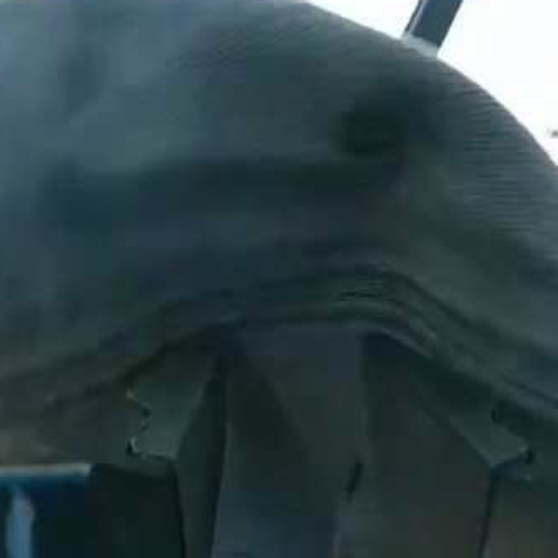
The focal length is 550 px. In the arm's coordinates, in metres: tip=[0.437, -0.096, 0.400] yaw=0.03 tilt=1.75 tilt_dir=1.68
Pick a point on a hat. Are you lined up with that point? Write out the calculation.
Hat: pixel (212, 218)
Where the gripper would land if lowered vertically: (258, 447)
Gap right in the image: about -0.027 m
Gap up in the image: about -0.010 m (measured parallel to the ground, though from here the point appears above the landing spot)
Image right, in the arm's axes = (cos(yaw), sin(yaw)) = (cos(0.03), sin(0.03)) = (1.000, 0.030)
Image up, in the arm's axes = (-sin(yaw), cos(yaw)) = (-0.030, 1.000)
Move = gap right * image right + gap up * image up = -0.027 * (1.000, 0.030) + (-0.010) * (-0.030, 1.000) = (-0.027, -0.011) m
New position = tip + move = (0.437, -0.096) + (-0.027, -0.011) = (0.410, -0.107) m
Length of the move = sqrt((-0.027)^2 + (-0.011)^2) = 0.029 m
Lined up (within 0.02 m)? 0.029 >= 0.02, so no
